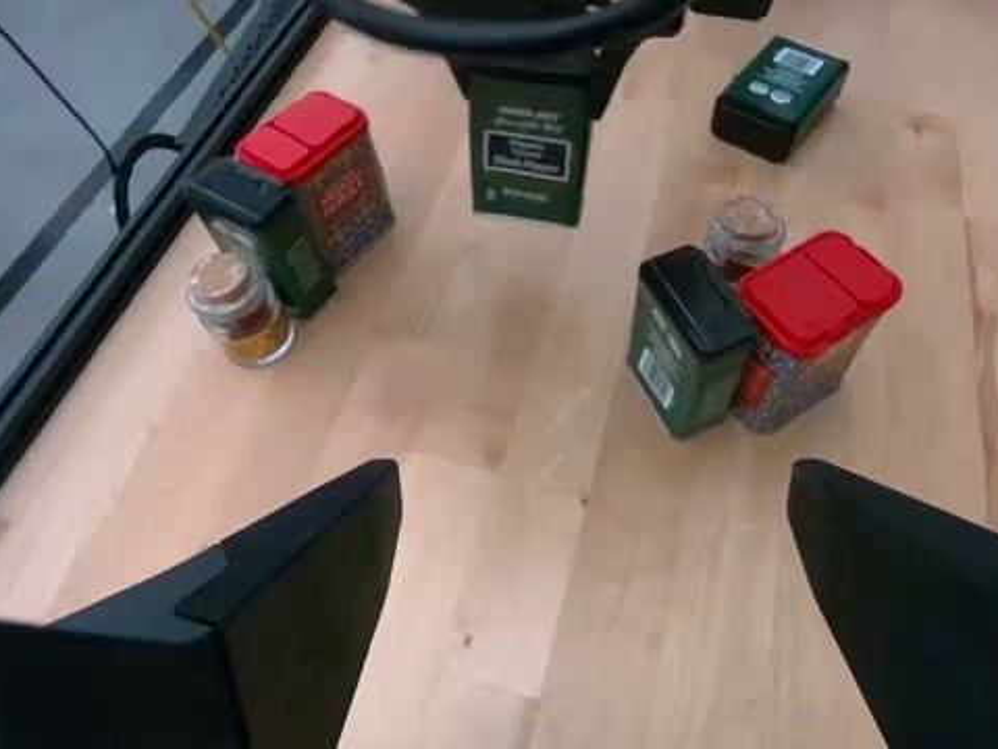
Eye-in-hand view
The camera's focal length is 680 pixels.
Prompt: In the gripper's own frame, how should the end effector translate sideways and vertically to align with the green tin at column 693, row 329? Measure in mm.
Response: It's 58 millimetres to the right and 21 millimetres down.

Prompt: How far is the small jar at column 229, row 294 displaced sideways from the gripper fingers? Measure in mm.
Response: That's 163 millimetres to the left.

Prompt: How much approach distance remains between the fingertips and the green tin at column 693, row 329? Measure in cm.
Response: Approximately 17.9 centimetres.

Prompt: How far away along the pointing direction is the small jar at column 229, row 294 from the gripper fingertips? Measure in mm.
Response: About 238 millimetres.

